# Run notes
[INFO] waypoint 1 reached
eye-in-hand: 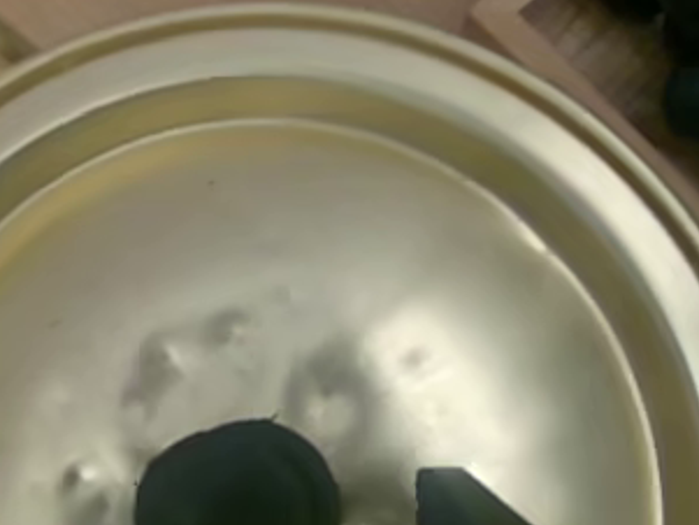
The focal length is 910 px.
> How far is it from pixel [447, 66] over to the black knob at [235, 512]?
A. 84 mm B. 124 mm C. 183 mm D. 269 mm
A
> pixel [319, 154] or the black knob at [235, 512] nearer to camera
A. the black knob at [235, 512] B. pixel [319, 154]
A
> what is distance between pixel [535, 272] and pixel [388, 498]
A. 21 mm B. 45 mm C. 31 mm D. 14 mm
B
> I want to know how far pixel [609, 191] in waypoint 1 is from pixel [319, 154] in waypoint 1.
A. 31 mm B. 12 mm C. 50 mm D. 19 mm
C
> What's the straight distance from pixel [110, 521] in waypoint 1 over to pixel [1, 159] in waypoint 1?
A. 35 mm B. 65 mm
B
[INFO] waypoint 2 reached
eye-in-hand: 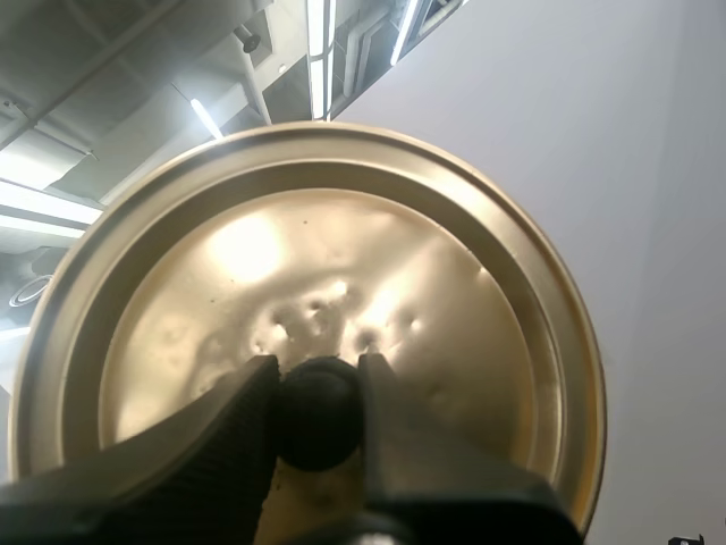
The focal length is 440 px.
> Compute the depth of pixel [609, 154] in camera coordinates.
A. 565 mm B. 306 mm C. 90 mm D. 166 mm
A
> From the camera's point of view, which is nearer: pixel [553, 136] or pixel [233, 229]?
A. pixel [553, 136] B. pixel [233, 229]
B
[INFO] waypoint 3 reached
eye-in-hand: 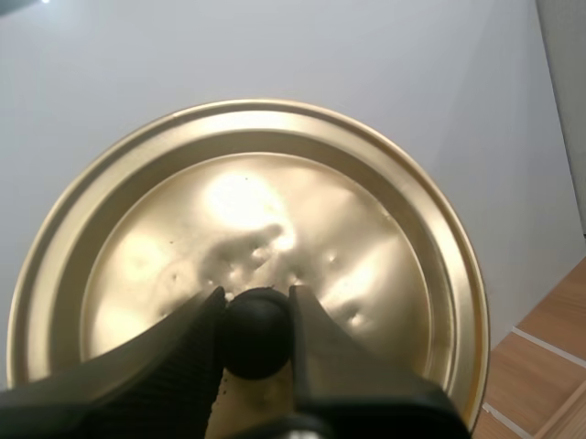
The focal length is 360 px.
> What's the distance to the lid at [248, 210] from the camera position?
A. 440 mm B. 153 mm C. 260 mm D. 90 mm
B
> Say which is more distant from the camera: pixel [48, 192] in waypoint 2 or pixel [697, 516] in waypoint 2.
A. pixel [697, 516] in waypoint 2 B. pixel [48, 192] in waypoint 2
B
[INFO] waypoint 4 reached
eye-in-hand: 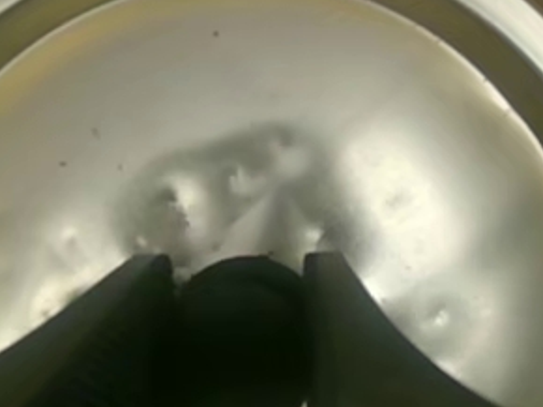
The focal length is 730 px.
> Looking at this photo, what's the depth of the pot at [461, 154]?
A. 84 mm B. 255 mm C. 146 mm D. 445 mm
C
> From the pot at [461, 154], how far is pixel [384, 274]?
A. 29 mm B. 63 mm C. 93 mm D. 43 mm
A
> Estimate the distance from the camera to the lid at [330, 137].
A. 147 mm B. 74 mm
A
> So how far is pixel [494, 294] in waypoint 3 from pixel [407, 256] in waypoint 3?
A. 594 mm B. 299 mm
A
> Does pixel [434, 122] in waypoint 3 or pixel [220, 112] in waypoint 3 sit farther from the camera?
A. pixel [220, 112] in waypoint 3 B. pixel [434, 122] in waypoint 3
B
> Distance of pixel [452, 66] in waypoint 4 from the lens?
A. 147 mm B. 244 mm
A
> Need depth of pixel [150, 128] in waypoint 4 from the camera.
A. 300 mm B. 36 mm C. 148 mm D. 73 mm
C
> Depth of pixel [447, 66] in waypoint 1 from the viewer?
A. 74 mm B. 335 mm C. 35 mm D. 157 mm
D
